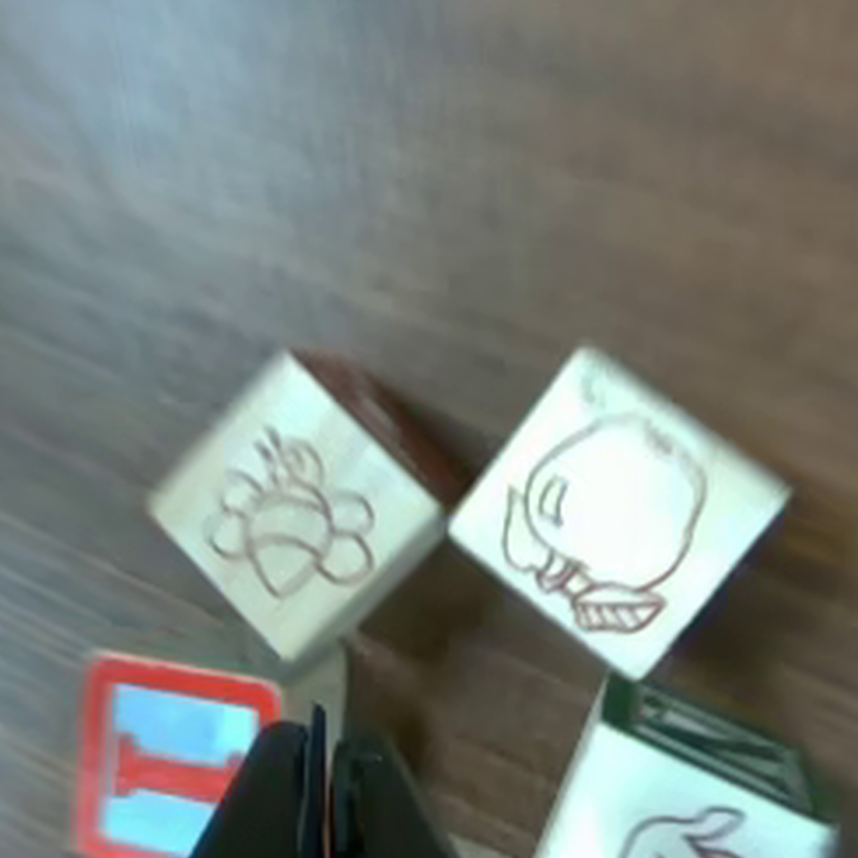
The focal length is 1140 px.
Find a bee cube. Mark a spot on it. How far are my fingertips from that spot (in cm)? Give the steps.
Where the fingertips would meet: pixel (322, 775), depth ≈ 9.5 cm
Bee cube: pixel (302, 502), depth ≈ 15.1 cm
Ahead = object depth − fingertip depth = 15.1 − 9.5 = 5.6 cm
Right of the fingertips ≈ -0.3 cm
Down from the fingertips ≈ -1.6 cm
Straight-line distance = √(ahead² + right² + down²) = √(5.6² + (-0.3)² + (-1.6)²) = 5.8 cm
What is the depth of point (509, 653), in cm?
17.1
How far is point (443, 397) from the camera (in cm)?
17.6
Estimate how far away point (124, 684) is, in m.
0.158
